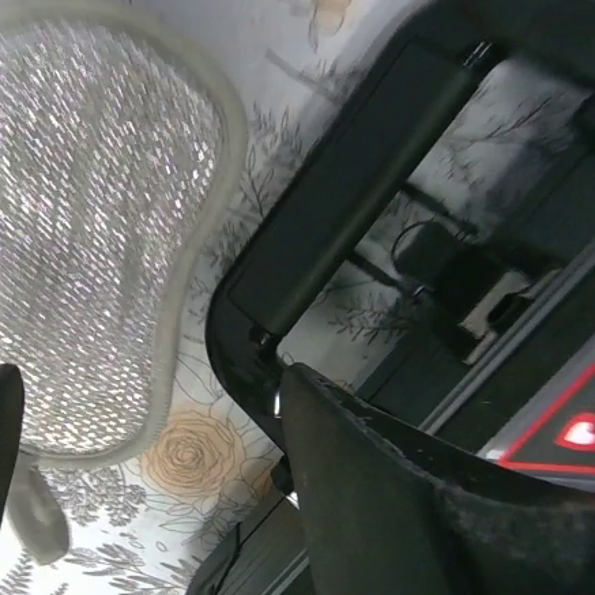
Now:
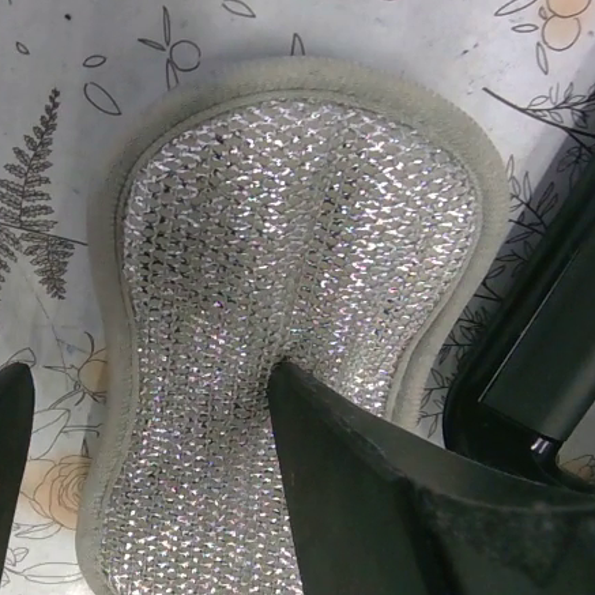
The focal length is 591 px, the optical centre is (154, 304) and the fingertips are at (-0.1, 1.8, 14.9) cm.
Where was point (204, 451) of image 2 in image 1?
[17, 294]
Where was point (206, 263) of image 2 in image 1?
[26, 138]
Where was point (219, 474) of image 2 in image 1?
[29, 316]
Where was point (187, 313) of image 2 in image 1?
[5, 177]
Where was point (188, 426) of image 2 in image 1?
[1, 269]
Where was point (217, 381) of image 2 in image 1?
[26, 240]
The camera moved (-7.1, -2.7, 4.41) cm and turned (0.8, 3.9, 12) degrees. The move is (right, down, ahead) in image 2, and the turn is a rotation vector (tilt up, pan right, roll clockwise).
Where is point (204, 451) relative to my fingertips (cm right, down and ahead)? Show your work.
Same point in image 1: (17, 294)
Lens distortion: small
With the camera's turn undone = (17, 294) rotated by (-0.8, -3.9, -12) degrees = (-24, 336)
Shift in x = -24 − 204 = -228 px
Pixels from centre = -24 − 154 = -178 px
Depth = (focal length × move right − pixels from centre × move ahead) ÷ shift = (591 × (-7.1) − (-178) × 4.41) ÷ (-228) = (-4196.1 − (-784.98)) ÷ (-228) = -3411.12 ÷ (-228) = 15.0 cm
Right of the camera = (x − centre x) × depth ÷ focal length = (204 − 154) × 15.0 ÷ 591 = 1.3 cm
Down from the camera = (y − centre y) × depth ÷ focal length = (451 − 304) × 15.0 ÷ 591 = 3.7 cm
From the fingertips = (right, down, depth) − fingertips = (1.3, 3.7, 15.0) − (-0.1, 1.8, 14.9) = (1.4, 1.9, 0.1) cm
If I closed now, would that point be between the fingertips? maybe
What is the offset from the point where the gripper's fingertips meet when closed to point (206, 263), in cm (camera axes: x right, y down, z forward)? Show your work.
Same point in image 1: (26, 138)
Lens distortion: small
With the camera's turn undone = (26, 138) rotated by (-0.8, -3.9, -12) degrees = (-48, 179)
Shift in x = -48 − 206 = -254 px
Pixels from centre = -48 − 154 = -202 px
Depth = (focal length × move right − pixels from centre × move ahead) ÷ shift = (591 × (-7.1) − (-202) × 4.41) ÷ (-254) = (-4196.1 − (-890.82)) ÷ (-254) = -3305.28 ÷ (-254) = 13.0 cm
Right of the camera = (x − centre x) × depth ÷ focal length = (206 − 154) × 13.0 ÷ 591 = 1.1 cm
Down from the camera = (y − centre y) × depth ÷ focal length = (263 − 304) × 13.0 ÷ 591 = -0.9 cm
From the fingertips = (right, down, depth) − fingertips = (1.1, -0.9, 13.0) − (-0.1, 1.8, 14.9) = (1.2, -2.7, -1.9) cm
If I closed now, would that point be between the fingertips? no
